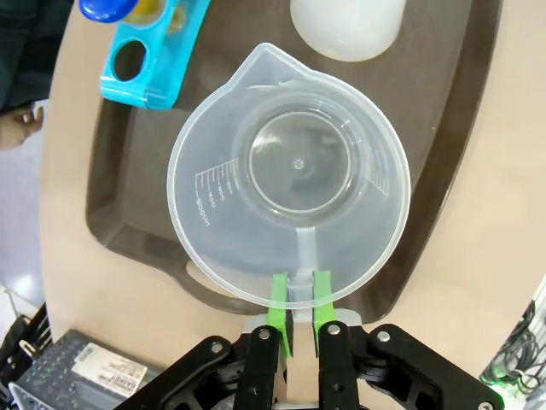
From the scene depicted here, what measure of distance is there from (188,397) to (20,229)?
6.137 feet

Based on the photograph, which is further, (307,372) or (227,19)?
(307,372)

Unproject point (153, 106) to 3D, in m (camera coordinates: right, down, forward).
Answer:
(-0.086, -0.073, 0.198)

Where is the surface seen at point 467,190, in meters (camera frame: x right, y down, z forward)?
(0.179, -0.018, 0.250)

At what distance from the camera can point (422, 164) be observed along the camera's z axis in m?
0.240

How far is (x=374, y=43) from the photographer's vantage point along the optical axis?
18.9 cm

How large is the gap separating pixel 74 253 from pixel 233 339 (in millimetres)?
200

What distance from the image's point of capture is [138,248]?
0.851 ft

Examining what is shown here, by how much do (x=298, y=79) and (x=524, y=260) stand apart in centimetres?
33.5

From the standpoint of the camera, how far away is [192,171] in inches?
4.97

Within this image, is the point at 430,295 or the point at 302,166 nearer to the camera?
the point at 302,166

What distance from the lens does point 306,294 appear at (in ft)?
0.409

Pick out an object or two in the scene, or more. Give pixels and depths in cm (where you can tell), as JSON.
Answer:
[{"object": "translucent white conical flask", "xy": [345, 26], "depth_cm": 16.2}, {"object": "clear handled measuring beaker", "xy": [290, 175]}, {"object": "blue rack", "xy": [154, 60], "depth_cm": 17.3}]

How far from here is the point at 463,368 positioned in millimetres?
322

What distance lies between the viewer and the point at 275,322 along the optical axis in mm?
108

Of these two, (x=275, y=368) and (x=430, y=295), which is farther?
(x=430, y=295)

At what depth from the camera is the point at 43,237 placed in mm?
288

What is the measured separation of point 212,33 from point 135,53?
67mm
